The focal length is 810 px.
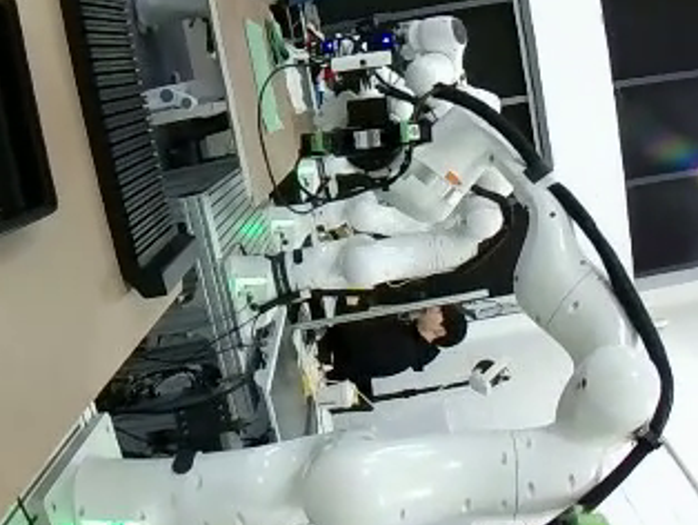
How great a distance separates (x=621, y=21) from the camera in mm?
5107

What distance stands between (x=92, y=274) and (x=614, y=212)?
5.135m

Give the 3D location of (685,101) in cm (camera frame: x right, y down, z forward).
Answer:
(234.4, -113.3, 519.7)

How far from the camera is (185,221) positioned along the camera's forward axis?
6.166 feet

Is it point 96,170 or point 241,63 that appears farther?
point 241,63

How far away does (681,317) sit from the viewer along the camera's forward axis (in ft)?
17.353

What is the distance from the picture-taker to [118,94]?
0.885m

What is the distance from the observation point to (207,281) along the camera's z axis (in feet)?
6.152

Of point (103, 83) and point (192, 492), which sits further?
point (192, 492)

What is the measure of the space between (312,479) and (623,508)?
3376 millimetres

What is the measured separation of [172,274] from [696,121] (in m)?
5.169

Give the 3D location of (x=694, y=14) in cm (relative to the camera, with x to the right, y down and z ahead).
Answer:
(239.2, -173.0, 504.6)

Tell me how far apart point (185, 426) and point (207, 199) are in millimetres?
638

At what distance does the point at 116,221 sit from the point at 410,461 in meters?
0.423

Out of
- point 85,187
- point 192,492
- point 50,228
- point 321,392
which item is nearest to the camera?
point 50,228

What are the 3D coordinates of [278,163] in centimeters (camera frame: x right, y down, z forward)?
(-20.2, -28.7, 230.8)

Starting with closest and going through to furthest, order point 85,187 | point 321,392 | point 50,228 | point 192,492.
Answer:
point 50,228 < point 85,187 < point 192,492 < point 321,392

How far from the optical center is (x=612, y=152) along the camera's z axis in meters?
5.339

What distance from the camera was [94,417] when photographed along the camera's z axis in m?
1.031

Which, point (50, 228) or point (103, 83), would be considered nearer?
point (50, 228)

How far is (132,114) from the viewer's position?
0.929 metres

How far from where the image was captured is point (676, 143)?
5277 mm

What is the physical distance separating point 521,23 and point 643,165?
4.271 feet
